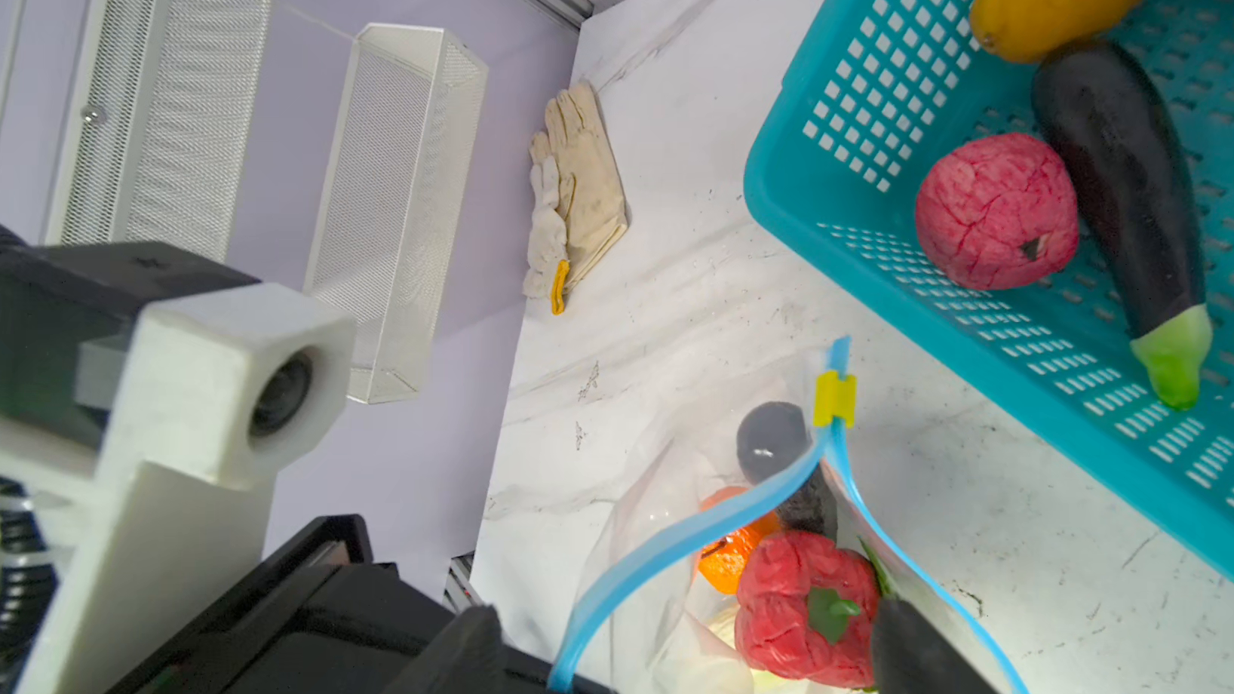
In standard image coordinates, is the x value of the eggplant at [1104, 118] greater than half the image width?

yes

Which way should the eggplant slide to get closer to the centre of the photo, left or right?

left

